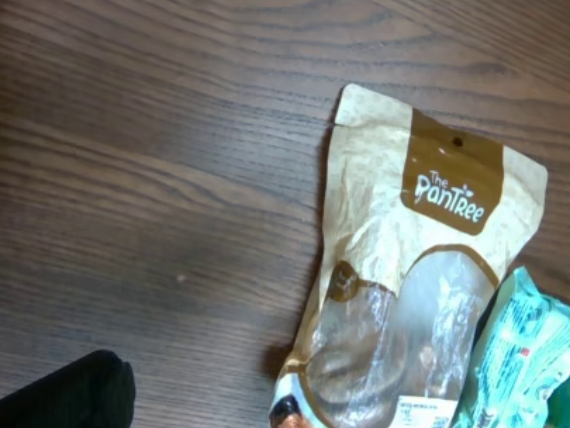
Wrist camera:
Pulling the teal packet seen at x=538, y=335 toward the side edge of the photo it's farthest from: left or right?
left
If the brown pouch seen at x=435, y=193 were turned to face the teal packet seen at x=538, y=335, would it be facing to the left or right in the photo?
right
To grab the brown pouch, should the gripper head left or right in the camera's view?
right
